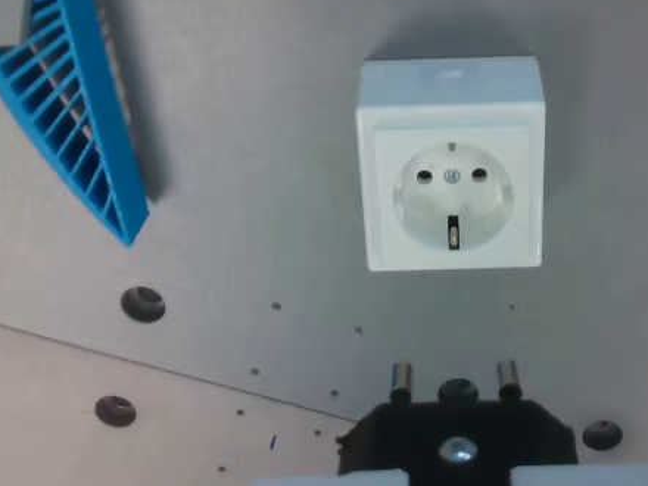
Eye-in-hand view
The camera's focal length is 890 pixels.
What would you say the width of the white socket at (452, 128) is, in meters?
About 0.059 meters.
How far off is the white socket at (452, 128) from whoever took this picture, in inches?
Roughly 11.2 inches.
